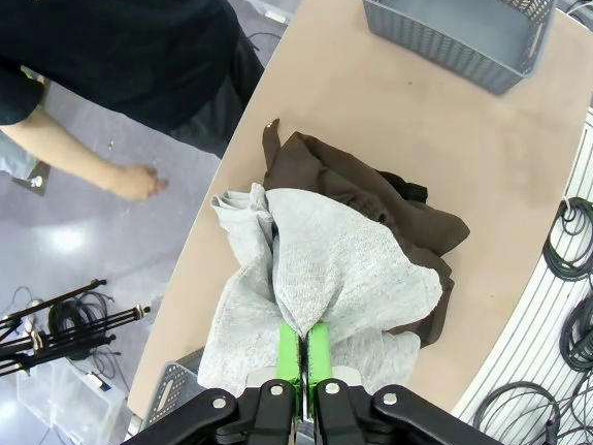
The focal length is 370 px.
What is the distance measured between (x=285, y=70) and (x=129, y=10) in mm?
301

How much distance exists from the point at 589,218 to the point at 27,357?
6.061 ft

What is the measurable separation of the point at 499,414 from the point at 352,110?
2.453 ft

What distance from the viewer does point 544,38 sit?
43.8cm

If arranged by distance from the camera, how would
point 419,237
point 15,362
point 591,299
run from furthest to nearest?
point 15,362
point 591,299
point 419,237

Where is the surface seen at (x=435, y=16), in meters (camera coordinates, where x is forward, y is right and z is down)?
(0.585, 0.259, -0.384)

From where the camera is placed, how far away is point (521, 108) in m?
0.56

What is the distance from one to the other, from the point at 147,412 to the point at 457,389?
56.3cm

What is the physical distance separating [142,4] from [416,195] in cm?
51.0

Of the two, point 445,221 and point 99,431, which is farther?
point 99,431

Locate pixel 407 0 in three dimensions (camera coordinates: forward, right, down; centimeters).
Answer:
(59.4, 21.0, -41.8)

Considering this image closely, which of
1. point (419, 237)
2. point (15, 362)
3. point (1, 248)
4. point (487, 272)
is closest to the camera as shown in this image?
point (419, 237)

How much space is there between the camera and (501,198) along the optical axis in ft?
1.89

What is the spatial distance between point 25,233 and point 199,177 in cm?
131.9

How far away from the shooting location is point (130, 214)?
5.600 ft

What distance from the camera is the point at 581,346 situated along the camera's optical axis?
2.031 ft

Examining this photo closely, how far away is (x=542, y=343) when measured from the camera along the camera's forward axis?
2.246 ft

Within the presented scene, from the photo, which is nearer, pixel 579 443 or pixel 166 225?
pixel 579 443

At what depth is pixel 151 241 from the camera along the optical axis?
1.68 meters

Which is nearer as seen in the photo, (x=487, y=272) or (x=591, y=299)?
(x=487, y=272)

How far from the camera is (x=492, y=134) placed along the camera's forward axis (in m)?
0.58

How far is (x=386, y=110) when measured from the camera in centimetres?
61.3

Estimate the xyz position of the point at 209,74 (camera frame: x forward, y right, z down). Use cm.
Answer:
(70.4, -17.6, -30.0)
